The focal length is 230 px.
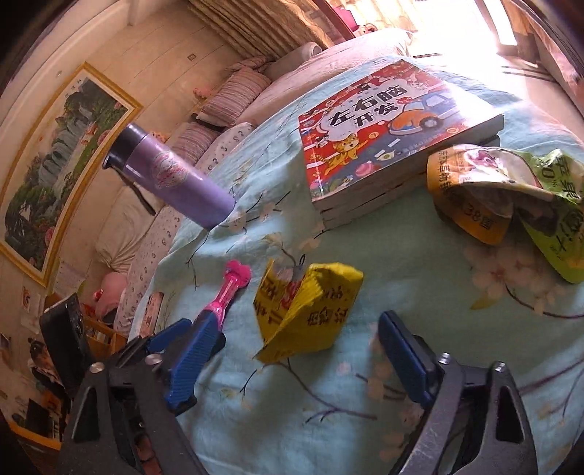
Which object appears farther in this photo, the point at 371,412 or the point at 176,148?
the point at 176,148

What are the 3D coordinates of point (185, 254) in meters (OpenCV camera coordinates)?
(-0.168, 0.006, 0.309)

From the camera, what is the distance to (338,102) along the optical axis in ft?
0.679

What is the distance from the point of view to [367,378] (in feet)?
0.332

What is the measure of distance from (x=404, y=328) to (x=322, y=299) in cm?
4.1

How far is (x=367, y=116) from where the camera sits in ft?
0.536

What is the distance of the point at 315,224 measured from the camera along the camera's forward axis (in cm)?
18.0

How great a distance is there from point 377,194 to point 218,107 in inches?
78.07

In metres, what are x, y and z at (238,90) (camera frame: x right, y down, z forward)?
(-0.524, -1.428, 1.587)

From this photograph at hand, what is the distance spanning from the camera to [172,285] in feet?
1.088

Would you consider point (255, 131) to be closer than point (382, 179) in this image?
No

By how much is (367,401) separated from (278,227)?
161 millimetres

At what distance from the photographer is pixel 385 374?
9.6cm

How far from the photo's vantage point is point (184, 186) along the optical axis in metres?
0.257

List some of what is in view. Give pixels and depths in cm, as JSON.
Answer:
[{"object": "crumpled yellow snack wrapper", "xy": [307, 311], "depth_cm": 9.8}]

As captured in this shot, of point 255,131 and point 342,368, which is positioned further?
point 255,131

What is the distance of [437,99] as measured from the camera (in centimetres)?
12.2

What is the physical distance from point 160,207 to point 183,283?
5.845 feet
